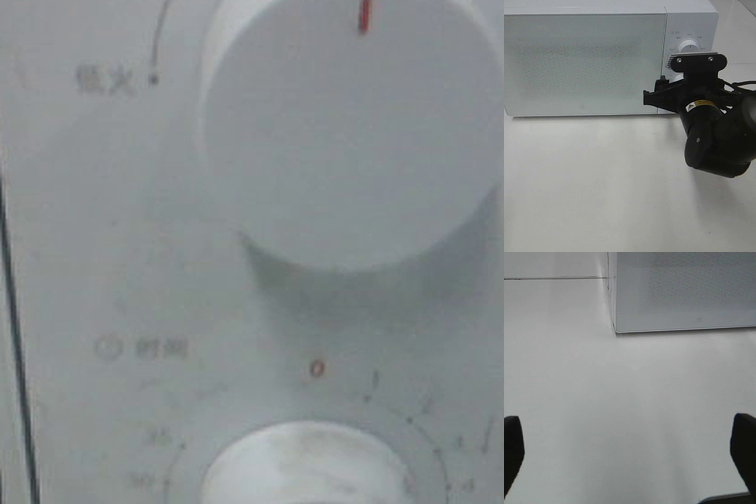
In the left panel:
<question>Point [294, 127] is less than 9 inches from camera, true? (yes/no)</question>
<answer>Yes.</answer>
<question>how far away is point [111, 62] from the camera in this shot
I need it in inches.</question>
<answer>4.6 inches.</answer>
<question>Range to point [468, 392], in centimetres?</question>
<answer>14.1 centimetres.</answer>
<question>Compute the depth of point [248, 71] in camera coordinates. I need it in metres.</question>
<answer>0.102 metres.</answer>
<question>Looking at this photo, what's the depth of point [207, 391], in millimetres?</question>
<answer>141 millimetres.</answer>
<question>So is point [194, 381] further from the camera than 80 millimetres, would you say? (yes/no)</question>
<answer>Yes.</answer>
